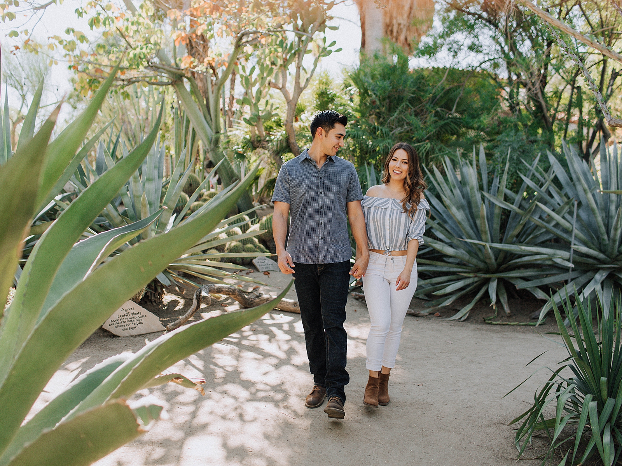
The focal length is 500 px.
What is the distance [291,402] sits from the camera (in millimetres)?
3241

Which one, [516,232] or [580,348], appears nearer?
[580,348]

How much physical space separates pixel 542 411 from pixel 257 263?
5.41 meters

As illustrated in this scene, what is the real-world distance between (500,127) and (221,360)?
685 cm

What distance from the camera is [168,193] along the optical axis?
500 cm

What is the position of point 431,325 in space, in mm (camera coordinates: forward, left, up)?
(5438, -1301, -996)

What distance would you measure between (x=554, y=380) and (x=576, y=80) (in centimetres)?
676

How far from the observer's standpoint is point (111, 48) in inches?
446

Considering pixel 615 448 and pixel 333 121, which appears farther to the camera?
pixel 333 121

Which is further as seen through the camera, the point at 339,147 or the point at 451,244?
the point at 451,244

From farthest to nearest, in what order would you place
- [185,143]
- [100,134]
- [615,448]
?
[185,143], [615,448], [100,134]

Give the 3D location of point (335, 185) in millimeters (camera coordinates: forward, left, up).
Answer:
(3146, -152, 297)

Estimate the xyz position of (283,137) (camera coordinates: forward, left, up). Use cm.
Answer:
(1000, 54, 189)

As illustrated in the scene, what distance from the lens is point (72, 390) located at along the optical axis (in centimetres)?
104

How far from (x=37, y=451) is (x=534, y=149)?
26.4 ft

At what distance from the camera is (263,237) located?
943 cm

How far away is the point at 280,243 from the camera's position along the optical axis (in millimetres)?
3099

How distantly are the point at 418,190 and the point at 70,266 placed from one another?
2.50 m

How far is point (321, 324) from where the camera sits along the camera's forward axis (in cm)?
325

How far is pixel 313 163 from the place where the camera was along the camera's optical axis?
10.4ft

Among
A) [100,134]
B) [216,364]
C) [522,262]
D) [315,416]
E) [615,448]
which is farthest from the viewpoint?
[522,262]

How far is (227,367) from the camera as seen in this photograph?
3894 millimetres

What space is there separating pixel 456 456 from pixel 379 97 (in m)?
7.60
